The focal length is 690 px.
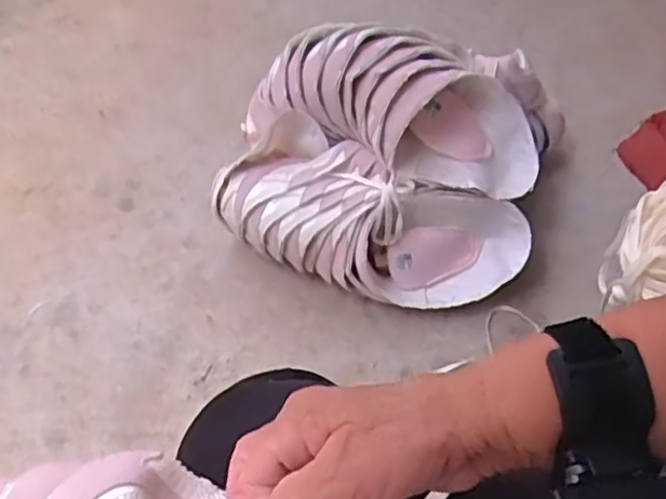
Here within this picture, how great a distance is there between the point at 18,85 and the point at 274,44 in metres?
0.50

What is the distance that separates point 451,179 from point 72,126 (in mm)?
713

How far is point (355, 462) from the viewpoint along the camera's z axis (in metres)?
0.26

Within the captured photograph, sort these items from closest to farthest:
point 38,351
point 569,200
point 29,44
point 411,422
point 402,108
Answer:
point 411,422, point 402,108, point 38,351, point 569,200, point 29,44

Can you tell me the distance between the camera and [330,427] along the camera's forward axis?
0.28 meters

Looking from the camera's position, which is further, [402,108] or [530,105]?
[530,105]

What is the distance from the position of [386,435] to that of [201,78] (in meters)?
1.19

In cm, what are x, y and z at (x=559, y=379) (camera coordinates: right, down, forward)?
(9.0, 5.2, 27.3)

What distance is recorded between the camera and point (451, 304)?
907mm

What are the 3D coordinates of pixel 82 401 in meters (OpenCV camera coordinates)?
(-0.318, 0.193, 0.876)

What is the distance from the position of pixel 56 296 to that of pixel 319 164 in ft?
1.44

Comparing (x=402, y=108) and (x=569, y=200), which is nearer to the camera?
(x=402, y=108)

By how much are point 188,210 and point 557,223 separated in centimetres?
58.0

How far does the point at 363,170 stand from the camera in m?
0.90

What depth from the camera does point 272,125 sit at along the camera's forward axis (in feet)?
3.05

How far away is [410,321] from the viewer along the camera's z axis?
91.5cm

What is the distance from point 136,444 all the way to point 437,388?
0.67m

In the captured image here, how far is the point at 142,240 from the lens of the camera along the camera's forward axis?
41.81 inches

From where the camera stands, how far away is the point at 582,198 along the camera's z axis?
1084 mm

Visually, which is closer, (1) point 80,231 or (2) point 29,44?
(1) point 80,231

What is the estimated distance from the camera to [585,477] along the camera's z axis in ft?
0.89

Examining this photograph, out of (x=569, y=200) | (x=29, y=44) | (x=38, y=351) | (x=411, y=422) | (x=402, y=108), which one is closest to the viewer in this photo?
(x=411, y=422)

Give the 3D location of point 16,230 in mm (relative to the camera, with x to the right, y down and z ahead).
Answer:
(-505, -30, 1101)
